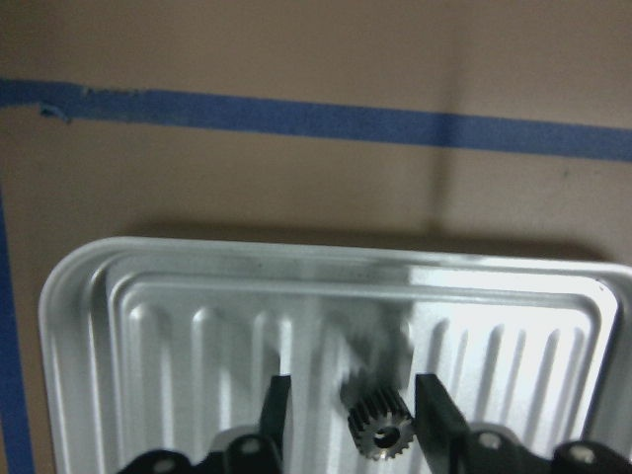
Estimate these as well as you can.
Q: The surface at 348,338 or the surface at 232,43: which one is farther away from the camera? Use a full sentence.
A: Between the surface at 348,338 and the surface at 232,43, the object deeper in the scene is the surface at 348,338.
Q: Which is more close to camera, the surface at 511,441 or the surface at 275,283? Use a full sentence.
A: In the comparison between the surface at 511,441 and the surface at 275,283, the closer to the camera is the surface at 511,441.
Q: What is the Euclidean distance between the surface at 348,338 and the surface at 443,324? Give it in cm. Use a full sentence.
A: As the crow flies, the surface at 348,338 to the surface at 443,324 is 3.2 centimeters.
